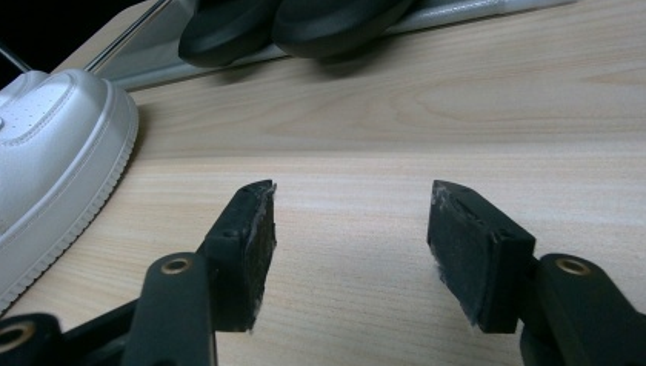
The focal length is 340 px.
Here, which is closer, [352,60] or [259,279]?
[259,279]

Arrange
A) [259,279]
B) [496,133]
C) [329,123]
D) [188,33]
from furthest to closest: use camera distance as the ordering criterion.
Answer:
[188,33]
[329,123]
[496,133]
[259,279]

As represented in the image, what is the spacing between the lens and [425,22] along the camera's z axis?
198 mm

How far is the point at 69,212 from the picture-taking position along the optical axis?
0.672ft

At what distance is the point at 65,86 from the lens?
0.754 feet

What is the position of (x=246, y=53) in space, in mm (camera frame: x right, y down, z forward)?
(-54, -92, 235)

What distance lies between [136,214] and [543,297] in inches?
8.23

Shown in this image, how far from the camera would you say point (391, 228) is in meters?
0.131

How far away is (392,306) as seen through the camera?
113 mm

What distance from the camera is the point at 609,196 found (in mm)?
108

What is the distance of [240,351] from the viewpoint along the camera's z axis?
0.124 m

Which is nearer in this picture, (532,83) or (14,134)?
(532,83)

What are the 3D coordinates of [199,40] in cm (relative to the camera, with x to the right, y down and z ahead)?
(-8.6, -9.9, 23.1)

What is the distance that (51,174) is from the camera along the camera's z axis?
0.199m

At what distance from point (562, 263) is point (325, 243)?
0.286 feet

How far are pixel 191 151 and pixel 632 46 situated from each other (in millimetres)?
234

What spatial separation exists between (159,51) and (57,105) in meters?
0.157

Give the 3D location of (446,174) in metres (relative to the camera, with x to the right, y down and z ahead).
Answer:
(0.050, -0.003, 0.136)

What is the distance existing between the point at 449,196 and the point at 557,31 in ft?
0.442

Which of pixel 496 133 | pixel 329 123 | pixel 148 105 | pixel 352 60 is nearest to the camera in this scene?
pixel 496 133

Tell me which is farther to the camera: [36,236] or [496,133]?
[36,236]

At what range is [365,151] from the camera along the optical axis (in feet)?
0.530

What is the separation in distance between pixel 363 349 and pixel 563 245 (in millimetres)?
72
